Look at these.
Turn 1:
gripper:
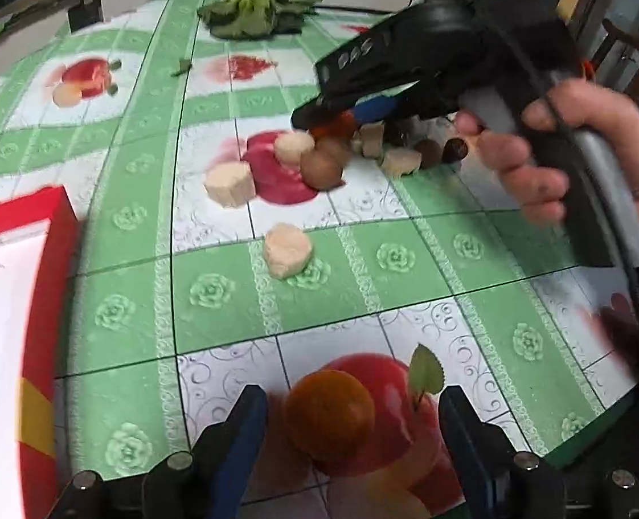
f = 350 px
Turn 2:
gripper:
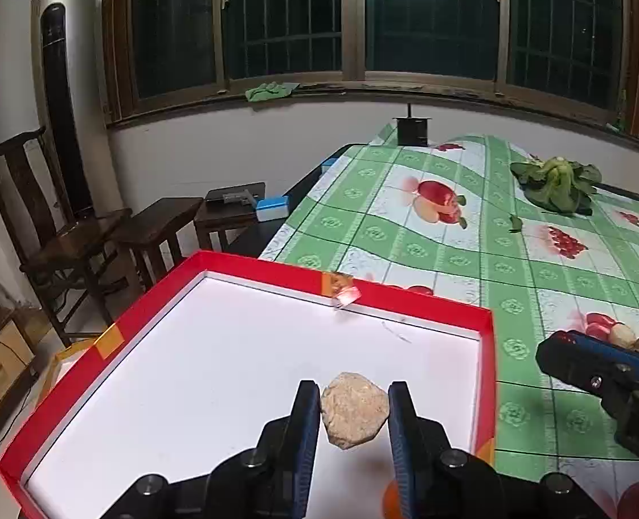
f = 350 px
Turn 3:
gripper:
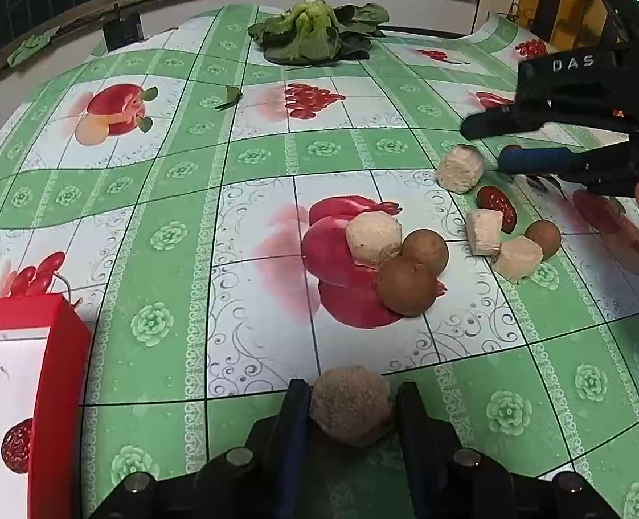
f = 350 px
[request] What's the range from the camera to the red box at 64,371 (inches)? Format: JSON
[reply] {"value_in": 4.3}
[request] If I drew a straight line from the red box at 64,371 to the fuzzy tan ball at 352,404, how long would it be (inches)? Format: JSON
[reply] {"value_in": 4.5}
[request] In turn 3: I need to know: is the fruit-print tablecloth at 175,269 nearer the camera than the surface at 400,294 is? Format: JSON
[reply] {"value": false}
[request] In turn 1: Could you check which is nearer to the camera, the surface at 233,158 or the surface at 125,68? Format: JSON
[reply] {"value": "surface at 233,158"}
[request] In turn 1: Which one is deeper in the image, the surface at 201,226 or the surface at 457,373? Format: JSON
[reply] {"value": "surface at 201,226"}
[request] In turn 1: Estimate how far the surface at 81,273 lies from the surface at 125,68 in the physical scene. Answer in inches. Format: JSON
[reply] {"value_in": 11.3}
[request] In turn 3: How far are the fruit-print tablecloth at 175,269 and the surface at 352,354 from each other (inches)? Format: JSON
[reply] {"value_in": 3.9}
